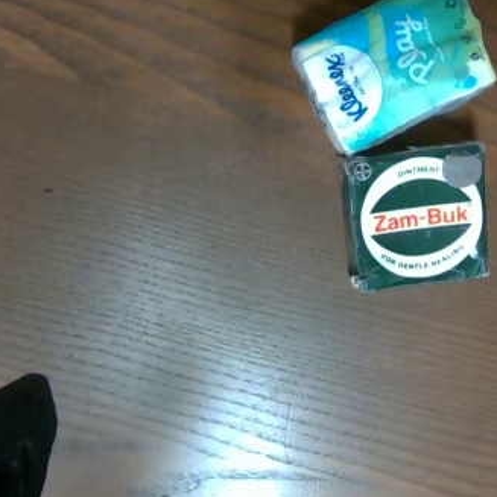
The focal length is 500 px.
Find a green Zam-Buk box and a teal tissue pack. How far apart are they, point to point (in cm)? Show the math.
Green Zam-Buk box: pixel (414, 196), depth ≈ 22.2 cm
Teal tissue pack: pixel (394, 64), depth ≈ 20.2 cm
Gap in the image plane ≈ 5.5 cm
Depth gap = 22.2 - 20.2 = 2.0 cm
Distance = √(gap in the image plane² + depth gap²) = √(5.5² + 2.0²) = 5.9 cm
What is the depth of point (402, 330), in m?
0.261
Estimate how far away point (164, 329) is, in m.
0.255
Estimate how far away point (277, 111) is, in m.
0.236
